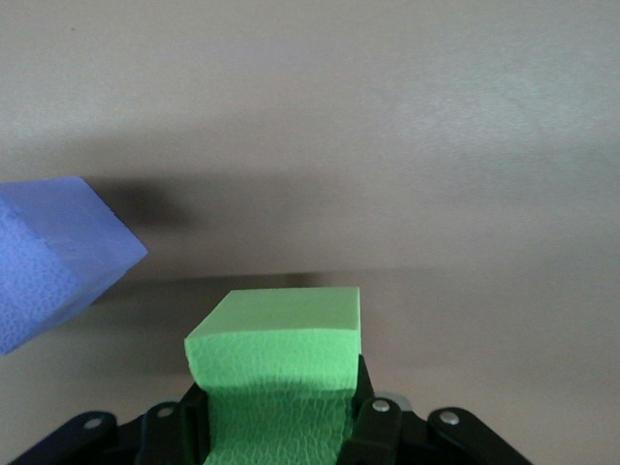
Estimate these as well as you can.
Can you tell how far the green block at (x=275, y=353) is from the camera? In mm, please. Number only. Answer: 122
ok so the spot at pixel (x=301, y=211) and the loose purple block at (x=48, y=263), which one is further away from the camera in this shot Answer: spot at pixel (x=301, y=211)
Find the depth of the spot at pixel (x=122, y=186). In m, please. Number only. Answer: 0.218
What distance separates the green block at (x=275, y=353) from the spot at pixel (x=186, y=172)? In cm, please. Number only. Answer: 13.2
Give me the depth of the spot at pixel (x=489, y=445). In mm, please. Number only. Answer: 95
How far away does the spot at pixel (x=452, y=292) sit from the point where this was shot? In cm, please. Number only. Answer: 21.7
